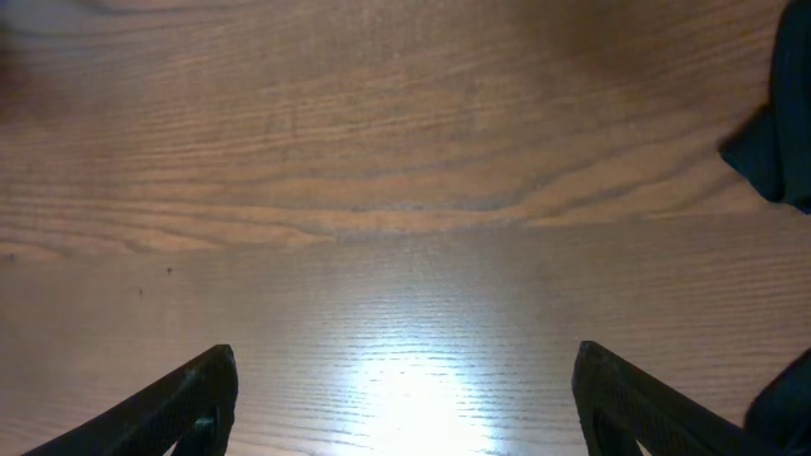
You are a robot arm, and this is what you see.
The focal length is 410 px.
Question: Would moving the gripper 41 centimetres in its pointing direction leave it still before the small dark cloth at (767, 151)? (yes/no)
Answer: no

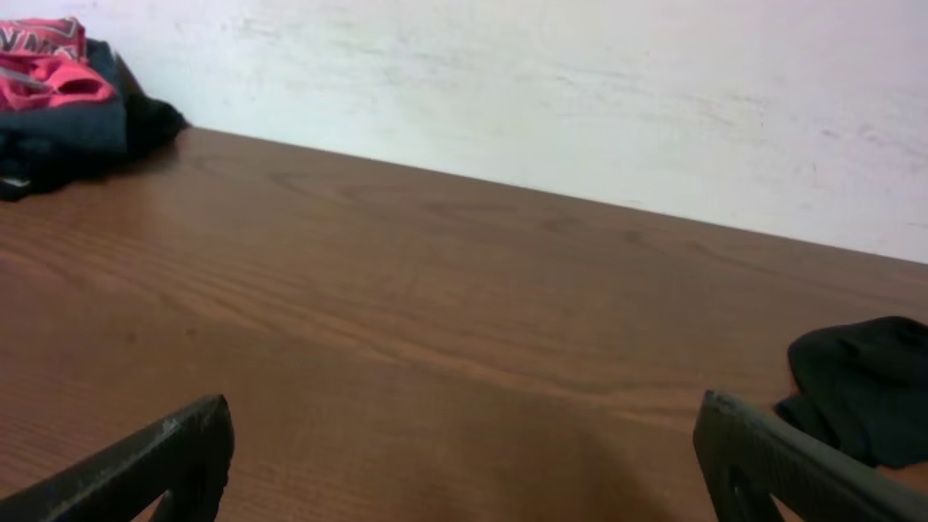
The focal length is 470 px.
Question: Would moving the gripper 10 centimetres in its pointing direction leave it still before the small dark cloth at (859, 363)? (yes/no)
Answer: yes

